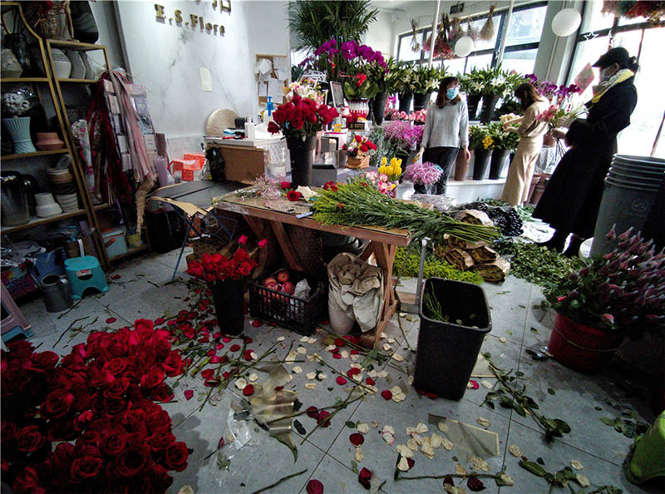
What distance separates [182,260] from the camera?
323cm

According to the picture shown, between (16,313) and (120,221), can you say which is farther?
(120,221)

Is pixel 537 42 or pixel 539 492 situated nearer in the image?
pixel 539 492

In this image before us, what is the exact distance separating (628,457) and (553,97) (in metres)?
5.08

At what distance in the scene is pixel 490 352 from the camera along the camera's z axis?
6.79 ft

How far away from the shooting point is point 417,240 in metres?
1.83

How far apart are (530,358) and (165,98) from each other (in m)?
4.03

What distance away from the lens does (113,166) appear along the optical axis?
2820 mm

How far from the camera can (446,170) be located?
13.4ft

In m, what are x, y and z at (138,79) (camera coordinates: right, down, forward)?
(-1.90, -1.64, 3.19)

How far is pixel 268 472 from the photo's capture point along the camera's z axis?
1358 millimetres

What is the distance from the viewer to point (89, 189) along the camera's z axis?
277 centimetres

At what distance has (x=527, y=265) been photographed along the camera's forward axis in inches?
124

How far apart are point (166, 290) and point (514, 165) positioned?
436cm

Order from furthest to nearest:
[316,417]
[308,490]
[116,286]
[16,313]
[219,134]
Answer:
1. [219,134]
2. [116,286]
3. [16,313]
4. [316,417]
5. [308,490]

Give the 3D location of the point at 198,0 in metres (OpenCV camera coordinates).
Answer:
(-1.47, -2.70, 3.56)

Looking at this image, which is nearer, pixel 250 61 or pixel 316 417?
pixel 316 417

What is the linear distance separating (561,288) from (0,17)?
4.12 meters

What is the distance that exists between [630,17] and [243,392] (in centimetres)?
605

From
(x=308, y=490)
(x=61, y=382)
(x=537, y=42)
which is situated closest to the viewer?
(x=61, y=382)

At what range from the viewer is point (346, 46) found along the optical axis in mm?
3418

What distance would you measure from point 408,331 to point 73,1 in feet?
11.4

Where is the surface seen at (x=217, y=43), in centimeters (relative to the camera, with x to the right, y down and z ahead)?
(-138, -243, 389)
